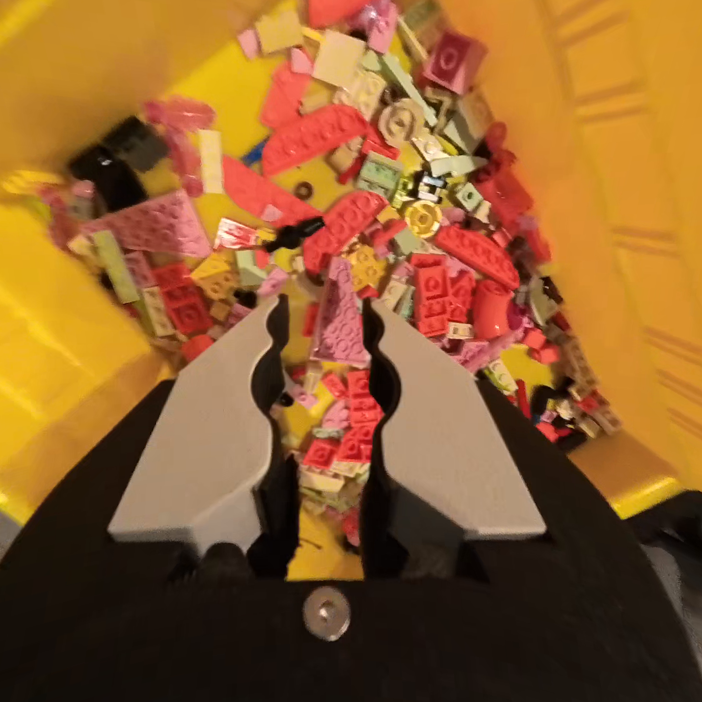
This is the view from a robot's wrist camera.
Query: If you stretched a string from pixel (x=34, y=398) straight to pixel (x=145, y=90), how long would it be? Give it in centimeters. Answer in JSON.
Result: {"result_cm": 11.5}
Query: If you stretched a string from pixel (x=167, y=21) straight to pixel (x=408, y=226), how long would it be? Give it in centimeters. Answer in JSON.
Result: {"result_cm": 10.8}
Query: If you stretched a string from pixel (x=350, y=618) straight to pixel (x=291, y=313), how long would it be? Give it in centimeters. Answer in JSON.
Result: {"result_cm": 15.1}
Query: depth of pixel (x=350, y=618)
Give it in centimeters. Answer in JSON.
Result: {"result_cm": 5.1}
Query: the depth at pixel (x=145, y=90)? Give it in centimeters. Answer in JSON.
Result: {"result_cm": 13.8}
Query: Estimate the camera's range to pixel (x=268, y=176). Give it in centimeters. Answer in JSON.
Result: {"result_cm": 16.5}
